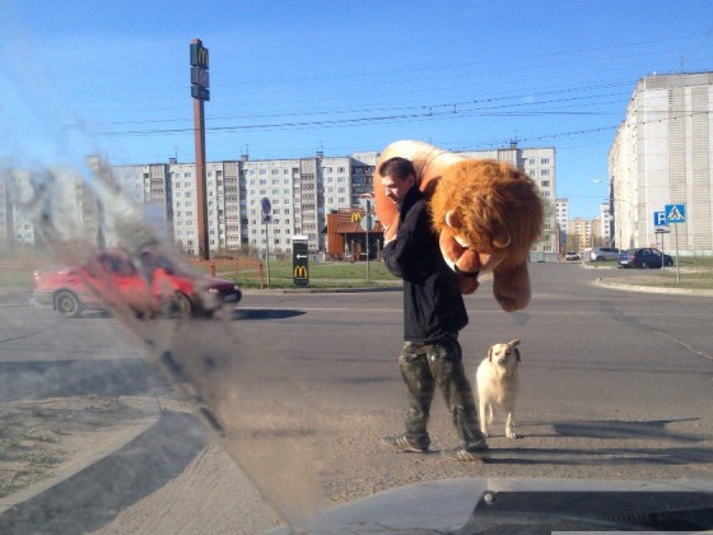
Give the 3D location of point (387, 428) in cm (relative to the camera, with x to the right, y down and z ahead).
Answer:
(25, 130, 602)

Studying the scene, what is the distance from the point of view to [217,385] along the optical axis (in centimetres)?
294

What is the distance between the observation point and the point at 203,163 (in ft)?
26.9

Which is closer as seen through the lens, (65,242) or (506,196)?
(65,242)

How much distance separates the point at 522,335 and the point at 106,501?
8562 millimetres

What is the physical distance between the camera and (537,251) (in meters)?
4.29

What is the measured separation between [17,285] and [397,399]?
11.8 feet

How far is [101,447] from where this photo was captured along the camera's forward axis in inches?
207

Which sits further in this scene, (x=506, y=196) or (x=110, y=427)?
(x=110, y=427)

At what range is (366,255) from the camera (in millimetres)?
21675

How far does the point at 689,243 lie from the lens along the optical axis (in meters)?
65.8

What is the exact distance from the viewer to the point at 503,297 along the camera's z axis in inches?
176

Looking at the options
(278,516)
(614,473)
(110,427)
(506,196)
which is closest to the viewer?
(278,516)

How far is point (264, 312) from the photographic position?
16.2 metres

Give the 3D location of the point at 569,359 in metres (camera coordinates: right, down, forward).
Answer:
(2.72, 1.18, 9.50)

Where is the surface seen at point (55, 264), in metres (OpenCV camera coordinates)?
(-1.12, -0.01, 2.80)

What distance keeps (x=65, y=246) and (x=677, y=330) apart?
11883 millimetres

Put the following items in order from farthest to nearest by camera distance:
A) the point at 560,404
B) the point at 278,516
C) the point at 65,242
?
the point at 560,404, the point at 278,516, the point at 65,242

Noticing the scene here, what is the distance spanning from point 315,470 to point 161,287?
1.32 meters

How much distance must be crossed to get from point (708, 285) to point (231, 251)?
1626 cm

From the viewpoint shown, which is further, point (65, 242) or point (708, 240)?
point (708, 240)

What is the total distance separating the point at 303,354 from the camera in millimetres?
10031

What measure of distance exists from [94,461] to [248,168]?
15.9m
